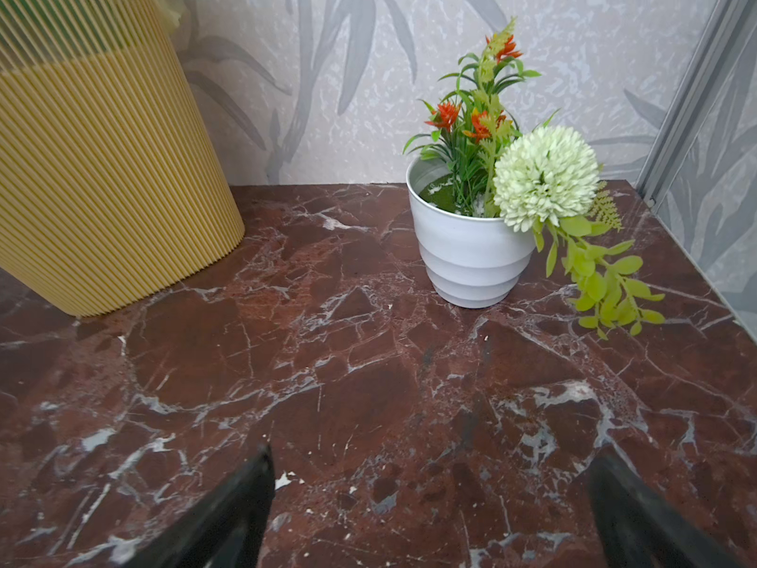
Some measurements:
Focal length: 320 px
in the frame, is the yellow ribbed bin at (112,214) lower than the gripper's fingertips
no
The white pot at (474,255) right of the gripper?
yes
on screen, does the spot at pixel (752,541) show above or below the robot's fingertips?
below
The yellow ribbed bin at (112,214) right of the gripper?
no
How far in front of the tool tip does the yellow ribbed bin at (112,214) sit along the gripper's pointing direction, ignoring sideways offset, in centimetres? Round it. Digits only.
24
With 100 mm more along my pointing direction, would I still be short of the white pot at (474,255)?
yes
